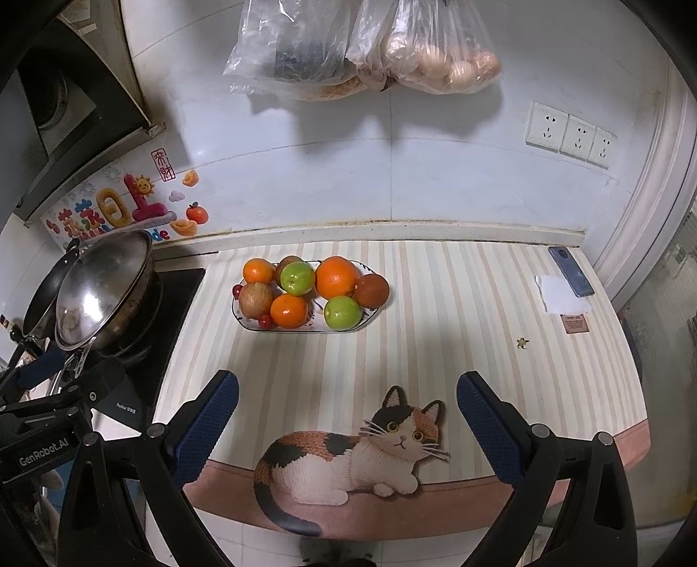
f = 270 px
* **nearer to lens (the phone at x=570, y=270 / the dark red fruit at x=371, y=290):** The dark red fruit
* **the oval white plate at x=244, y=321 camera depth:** 453 millimetres
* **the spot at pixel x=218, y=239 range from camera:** 591 millimetres
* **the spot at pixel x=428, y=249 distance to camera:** 553 millimetres
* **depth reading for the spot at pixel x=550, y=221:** 500 millimetres
